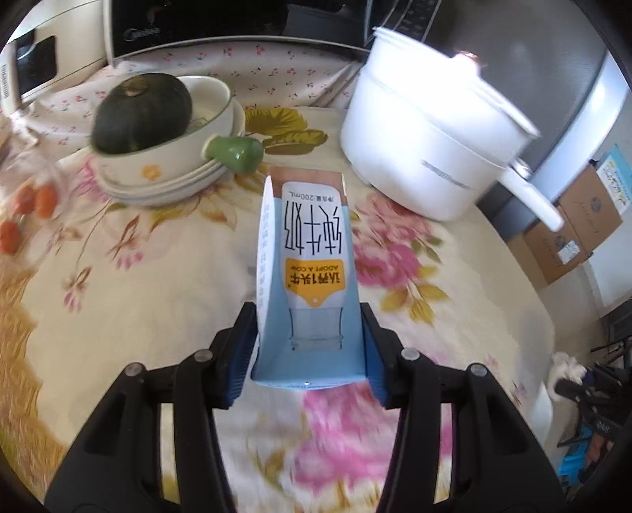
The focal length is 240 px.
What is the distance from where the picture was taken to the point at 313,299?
10.0cm

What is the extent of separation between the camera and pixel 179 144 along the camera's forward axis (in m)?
0.153

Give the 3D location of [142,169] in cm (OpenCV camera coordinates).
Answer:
(-12.4, -6.1, 14.9)

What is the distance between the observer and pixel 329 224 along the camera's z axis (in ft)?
0.397

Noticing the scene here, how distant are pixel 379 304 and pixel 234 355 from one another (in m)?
0.147

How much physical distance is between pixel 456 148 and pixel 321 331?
0.661 ft

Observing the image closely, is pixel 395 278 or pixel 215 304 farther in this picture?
pixel 395 278

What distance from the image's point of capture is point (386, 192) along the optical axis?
25.4cm

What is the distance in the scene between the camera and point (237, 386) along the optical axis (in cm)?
7.3

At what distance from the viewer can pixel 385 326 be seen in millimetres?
184

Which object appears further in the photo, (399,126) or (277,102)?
(277,102)

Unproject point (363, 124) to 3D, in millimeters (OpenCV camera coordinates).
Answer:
(61, -132, 229)

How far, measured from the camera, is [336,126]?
32.3cm

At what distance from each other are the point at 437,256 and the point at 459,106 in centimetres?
15.8

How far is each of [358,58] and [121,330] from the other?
48.1cm

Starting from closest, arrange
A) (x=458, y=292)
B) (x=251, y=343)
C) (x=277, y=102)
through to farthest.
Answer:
1. (x=251, y=343)
2. (x=458, y=292)
3. (x=277, y=102)

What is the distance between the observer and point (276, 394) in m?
0.142

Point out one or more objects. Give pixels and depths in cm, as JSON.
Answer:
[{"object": "dark green squash", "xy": [142, 112], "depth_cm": 13.6}, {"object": "floral tablecloth", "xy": [158, 300], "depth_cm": 15.5}, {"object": "white electric pot", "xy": [427, 142], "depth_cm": 18.8}, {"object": "light blue milk carton", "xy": [308, 284], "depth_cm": 10.3}]
